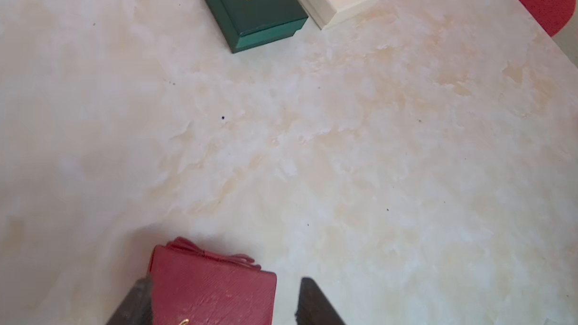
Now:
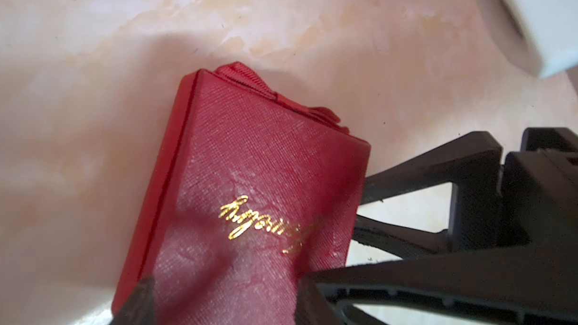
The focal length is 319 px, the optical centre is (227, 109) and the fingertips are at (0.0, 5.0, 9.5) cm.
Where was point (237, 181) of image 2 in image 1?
[181, 311]
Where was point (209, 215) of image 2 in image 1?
out of view
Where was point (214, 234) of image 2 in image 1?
out of view
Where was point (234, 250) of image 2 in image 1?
out of view
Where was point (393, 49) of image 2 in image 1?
[300, 168]
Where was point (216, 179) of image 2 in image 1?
[167, 310]
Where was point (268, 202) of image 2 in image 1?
[203, 323]
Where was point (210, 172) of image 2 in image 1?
[163, 307]
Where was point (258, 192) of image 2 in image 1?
[196, 317]
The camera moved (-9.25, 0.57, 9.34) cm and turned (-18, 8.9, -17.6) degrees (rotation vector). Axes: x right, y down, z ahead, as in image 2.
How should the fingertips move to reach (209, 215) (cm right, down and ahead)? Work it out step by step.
In image 1: out of view, so can't triangulate
Estimated depth ≈ 10.3 cm
Right of the camera ≈ -0.6 cm
Down from the camera ≈ 3.2 cm
Offset = (right, down, depth) − fingertips = (-0.6, 3.2, 10.3) − (0.0, 5.0, 9.5) = (-0.6, -1.8, 0.8) cm
Would the fingertips close on that exact spot? no
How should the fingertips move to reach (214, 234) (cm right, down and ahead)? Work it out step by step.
In image 1: out of view, so can't triangulate
Estimated depth ≈ 10.4 cm
Right of the camera ≈ -0.4 cm
Down from the camera ≈ 3.8 cm
Offset = (right, down, depth) − fingertips = (-0.4, 3.8, 10.4) − (0.0, 5.0, 9.5) = (-0.4, -1.2, 0.9) cm
Would the fingertips close on that exact spot? maybe
